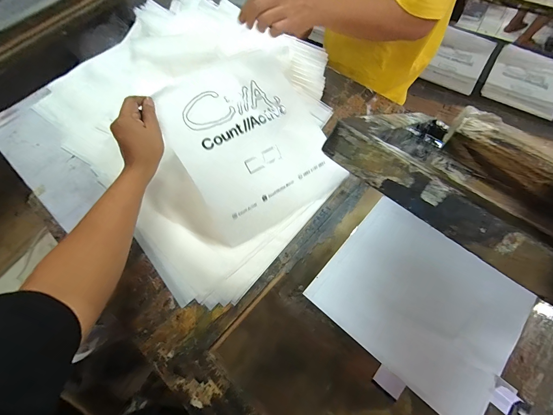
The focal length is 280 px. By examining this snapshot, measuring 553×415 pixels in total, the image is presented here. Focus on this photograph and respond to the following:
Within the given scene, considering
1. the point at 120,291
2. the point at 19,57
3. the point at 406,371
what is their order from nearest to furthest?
the point at 406,371
the point at 120,291
the point at 19,57

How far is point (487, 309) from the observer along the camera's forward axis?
1.494ft

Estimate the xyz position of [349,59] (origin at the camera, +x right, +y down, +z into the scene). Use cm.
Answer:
(20.4, -41.7, 78.1)

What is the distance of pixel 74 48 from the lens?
119.6cm

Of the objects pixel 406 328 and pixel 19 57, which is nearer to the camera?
pixel 406 328

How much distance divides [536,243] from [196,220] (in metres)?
0.474

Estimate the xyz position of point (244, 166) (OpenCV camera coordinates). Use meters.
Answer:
(-0.059, -0.075, 0.505)

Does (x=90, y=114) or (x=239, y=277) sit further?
(x=90, y=114)

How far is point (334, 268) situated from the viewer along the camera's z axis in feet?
1.647

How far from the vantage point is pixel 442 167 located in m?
0.207

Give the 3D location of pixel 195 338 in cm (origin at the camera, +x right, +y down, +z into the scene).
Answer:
(-13.1, 21.0, 44.5)

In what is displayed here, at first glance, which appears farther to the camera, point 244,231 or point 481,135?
point 244,231

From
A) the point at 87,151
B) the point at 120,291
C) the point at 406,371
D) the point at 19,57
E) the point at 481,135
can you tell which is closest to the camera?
the point at 481,135

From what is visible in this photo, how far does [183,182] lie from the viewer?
1.803 feet

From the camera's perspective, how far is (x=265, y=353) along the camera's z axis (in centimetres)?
93.3

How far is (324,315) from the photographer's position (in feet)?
1.516

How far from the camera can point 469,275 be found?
48.2 centimetres

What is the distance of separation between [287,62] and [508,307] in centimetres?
61.5

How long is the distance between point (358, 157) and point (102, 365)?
1231 millimetres

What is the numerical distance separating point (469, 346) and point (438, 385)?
8.2 cm

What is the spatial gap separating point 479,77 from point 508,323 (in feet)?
4.072

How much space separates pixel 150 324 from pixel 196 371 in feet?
0.353

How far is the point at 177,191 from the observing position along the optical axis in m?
0.543
